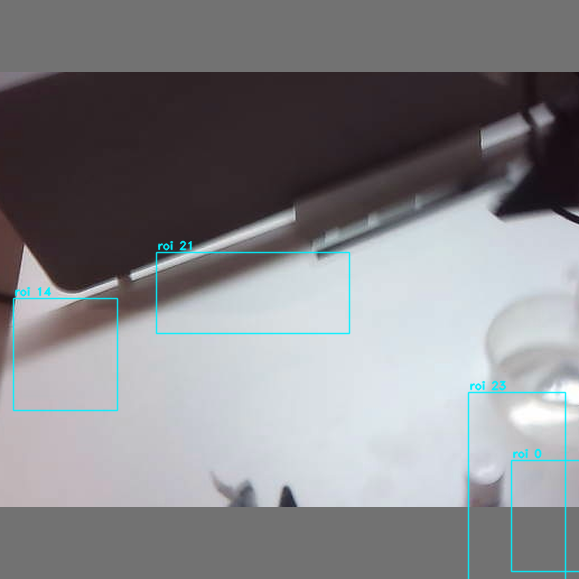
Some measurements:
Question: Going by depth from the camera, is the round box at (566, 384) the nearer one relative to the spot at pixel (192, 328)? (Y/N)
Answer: Y

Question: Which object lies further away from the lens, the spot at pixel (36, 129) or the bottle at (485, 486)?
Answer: the spot at pixel (36, 129)

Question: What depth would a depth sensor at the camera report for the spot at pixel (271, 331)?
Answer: 28.0 inches

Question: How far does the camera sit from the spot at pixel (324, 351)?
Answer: 25.9 inches

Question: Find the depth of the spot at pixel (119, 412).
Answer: 25.9 inches

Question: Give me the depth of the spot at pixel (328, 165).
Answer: 32.9 inches

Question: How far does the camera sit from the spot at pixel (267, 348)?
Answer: 27.0 inches

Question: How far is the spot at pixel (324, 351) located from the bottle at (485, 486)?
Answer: 10.8 inches

